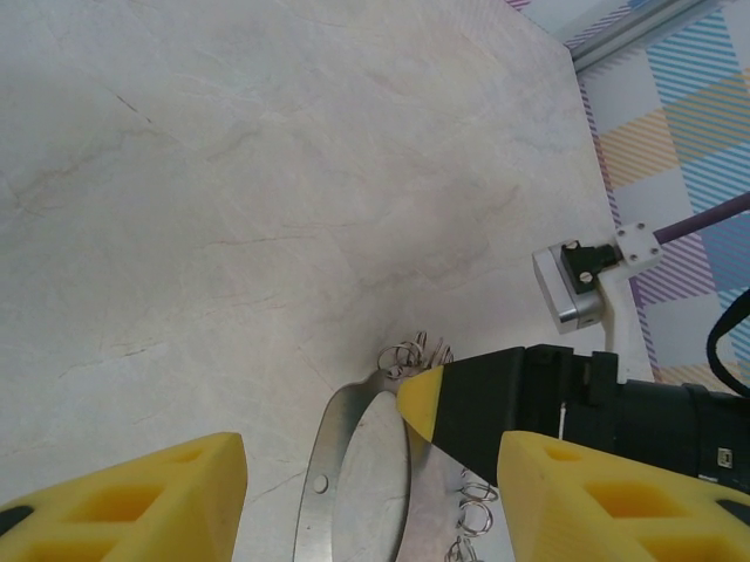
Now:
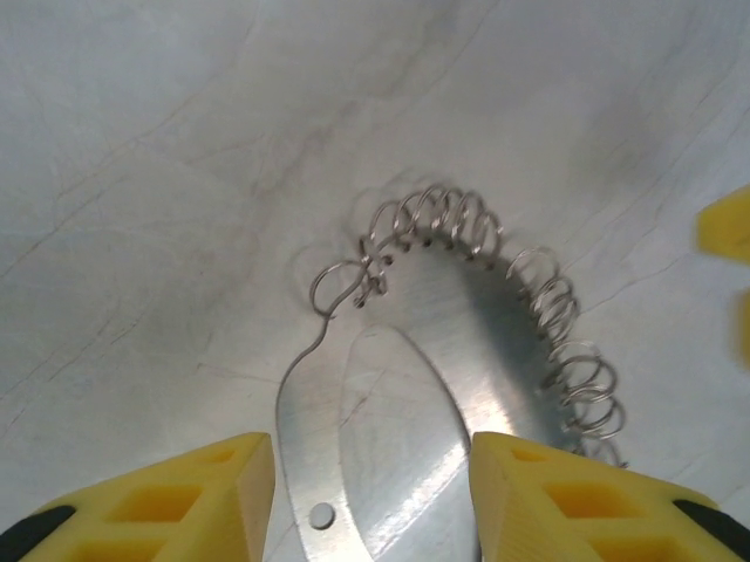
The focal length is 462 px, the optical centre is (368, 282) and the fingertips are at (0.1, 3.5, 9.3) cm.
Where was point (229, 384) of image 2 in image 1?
[308, 371]
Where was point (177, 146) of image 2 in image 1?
[340, 239]
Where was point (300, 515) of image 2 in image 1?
[310, 475]
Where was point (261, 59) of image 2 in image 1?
[388, 228]
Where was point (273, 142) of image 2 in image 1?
[378, 266]
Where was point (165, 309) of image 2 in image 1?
[298, 309]
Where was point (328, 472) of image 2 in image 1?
[334, 458]
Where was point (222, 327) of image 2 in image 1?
[317, 336]
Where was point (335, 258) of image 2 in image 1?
[380, 340]
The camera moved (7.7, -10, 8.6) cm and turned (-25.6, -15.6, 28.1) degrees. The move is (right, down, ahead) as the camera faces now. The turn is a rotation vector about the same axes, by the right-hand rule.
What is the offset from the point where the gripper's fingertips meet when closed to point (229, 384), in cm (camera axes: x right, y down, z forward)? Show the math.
In image 1: (308, 371)
Lens distortion: small
Without the rotation = (308, 371) rotated by (25.6, 15.6, -28.1) degrees = (430, 155)
Parallax in y = 155 - 384 = -229 px
Pixels from centre = 155 - 282 = -127 px
Depth = (focal length · move down - pixels from centre · move ahead) / parallax = (462 · (-10) - (-127) · 8.6) / (-229) = (-4620 - (-1092.2)) / (-229) = -3527.8 / (-229) = 15.4 cm
Right of the camera = (x - centre x) · depth / focal length = (229 - 368) · 15.4 / 462 = -4.6 cm
Down from the camera = (y - centre y) · depth / focal length = (384 - 282) · 15.4 / 462 = 3.4 cm
Offset = (right, down, depth) - fingertips = (-4.6, 3.4, 15.4) - (0.1, 3.5, 9.3) = (-4.7, -0.1, 6.1) cm
Would closing now pinch that exact spot? no
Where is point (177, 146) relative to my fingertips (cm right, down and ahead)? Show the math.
In image 1: (340, 239)
Lens distortion: small
Without the rotation = (340, 239) rotated by (25.6, 15.6, -28.1) degrees = (393, 0)
Parallax in x = 393 - 177 = 216 px
Pixels from centre = 393 - 368 = 25 px
Depth = (focal length · move right - pixels from centre · move ahead) / parallax = (462 · 7.7 - 25 · 8.6) / 216 = (3557.4 - 215) / 216 = 3342.4 / 216 = 15.5 cm
Right of the camera = (x - centre x) · depth / focal length = (177 - 368) · 15.5 / 462 = -6.4 cm
Down from the camera = (y - centre y) · depth / focal length = (146 - 282) · 15.5 / 462 = -4.6 cm
Offset = (right, down, depth) - fingertips = (-6.4, -4.6, 15.5) - (0.1, 3.5, 9.3) = (-6.5, -8.1, 6.2) cm
Would closing now pinch that exact spot? no
